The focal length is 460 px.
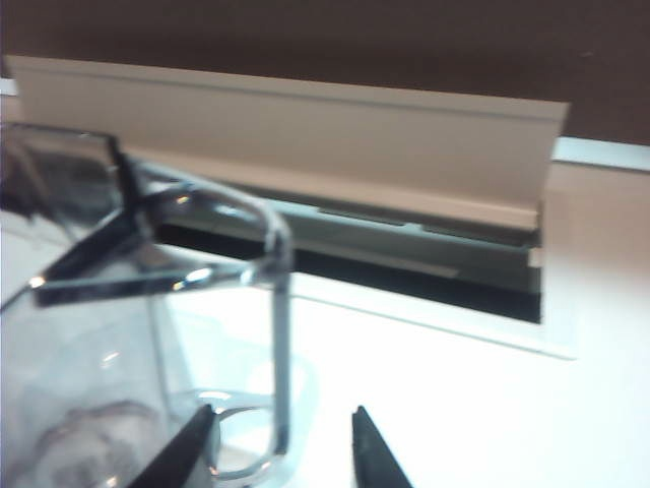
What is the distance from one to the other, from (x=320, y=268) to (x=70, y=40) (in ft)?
0.90

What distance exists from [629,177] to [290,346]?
0.22 meters

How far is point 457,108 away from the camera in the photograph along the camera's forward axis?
9.41 inches

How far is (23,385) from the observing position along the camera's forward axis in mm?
155

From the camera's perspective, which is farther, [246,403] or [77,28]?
[77,28]

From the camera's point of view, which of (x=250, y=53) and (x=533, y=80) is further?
(x=250, y=53)

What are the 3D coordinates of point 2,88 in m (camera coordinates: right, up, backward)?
(-0.293, 0.137, -0.412)

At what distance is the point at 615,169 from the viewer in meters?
0.28

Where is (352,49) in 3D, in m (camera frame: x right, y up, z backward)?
(0.013, 0.113, -0.272)

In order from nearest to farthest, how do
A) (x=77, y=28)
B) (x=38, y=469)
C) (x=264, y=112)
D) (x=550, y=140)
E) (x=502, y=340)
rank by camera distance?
(x=38, y=469) < (x=502, y=340) < (x=550, y=140) < (x=264, y=112) < (x=77, y=28)

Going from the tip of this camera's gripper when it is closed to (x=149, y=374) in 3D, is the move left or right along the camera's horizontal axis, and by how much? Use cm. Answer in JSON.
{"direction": "left", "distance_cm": 5.5}

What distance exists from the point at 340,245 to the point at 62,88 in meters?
0.24

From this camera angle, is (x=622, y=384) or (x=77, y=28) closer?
(x=622, y=384)

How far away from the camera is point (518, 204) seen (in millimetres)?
253

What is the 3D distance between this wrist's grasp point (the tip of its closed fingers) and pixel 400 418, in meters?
0.07

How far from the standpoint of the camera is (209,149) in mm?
305

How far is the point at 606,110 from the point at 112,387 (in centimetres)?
26.7

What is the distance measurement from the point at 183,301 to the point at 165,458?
0.13 m

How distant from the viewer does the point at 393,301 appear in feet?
0.66

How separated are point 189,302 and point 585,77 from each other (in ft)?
0.75

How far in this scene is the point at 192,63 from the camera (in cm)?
31.8

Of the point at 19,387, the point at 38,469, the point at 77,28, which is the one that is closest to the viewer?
the point at 38,469

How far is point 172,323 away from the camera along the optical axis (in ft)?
0.65

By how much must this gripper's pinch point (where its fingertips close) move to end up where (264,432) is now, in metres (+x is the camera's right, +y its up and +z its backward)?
(-0.014, -0.027, -0.061)

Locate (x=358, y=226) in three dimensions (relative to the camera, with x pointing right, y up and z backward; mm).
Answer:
(15, 9, -247)

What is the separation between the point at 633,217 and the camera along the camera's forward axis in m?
0.24

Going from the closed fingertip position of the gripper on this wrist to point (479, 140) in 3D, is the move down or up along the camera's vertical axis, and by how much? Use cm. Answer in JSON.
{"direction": "up", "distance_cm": 9.1}
